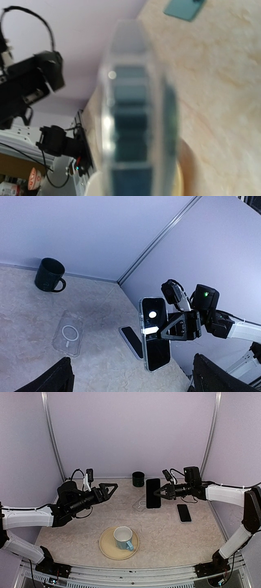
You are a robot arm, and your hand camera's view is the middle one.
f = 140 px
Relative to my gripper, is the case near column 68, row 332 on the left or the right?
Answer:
Should be left.
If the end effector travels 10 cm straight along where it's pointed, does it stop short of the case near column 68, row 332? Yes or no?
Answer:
yes
